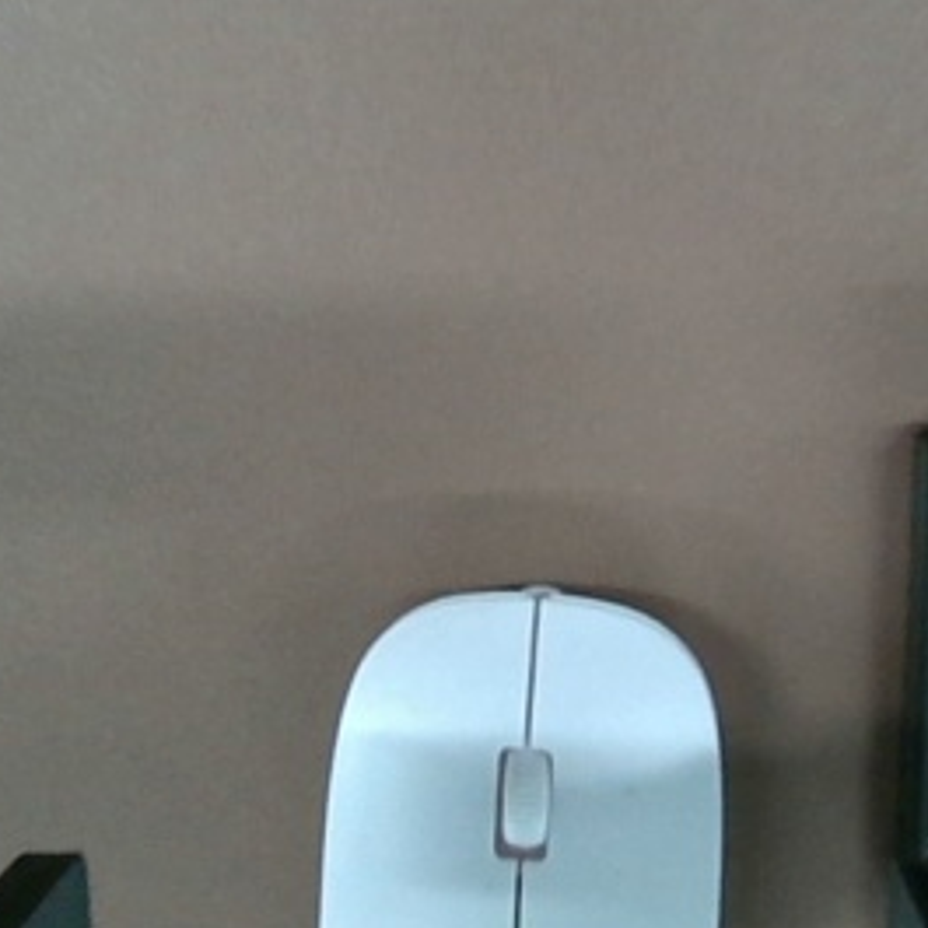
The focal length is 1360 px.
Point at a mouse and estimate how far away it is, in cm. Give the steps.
Pixel: (520, 814)
Endpoints: (318, 912), (717, 924)
Apparent span = √((717 − 318)² + (924 − 912)²) = 399 px
Actual span ≈ 5.6 cm
Distance from the camera = focal length × actual span / apparent span = 1360 × 5.6 / 399 = 19.1 cm
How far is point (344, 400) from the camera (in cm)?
20.0
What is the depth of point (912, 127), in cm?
18.9
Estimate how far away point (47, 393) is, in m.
0.202
